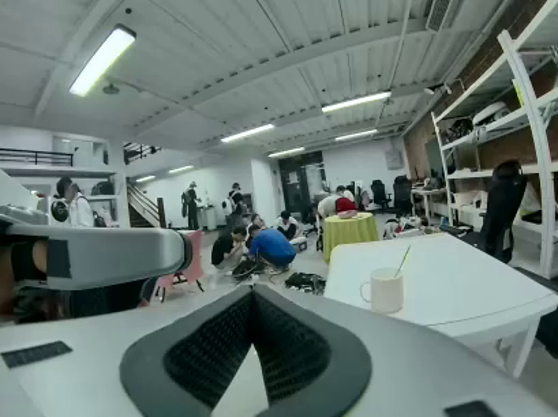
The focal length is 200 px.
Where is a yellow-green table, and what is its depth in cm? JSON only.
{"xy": [349, 229], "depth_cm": 224.4}
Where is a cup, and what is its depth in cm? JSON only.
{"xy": [384, 289], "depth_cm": 44.4}
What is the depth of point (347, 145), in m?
5.65
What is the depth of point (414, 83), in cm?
342.6
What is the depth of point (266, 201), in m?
5.23
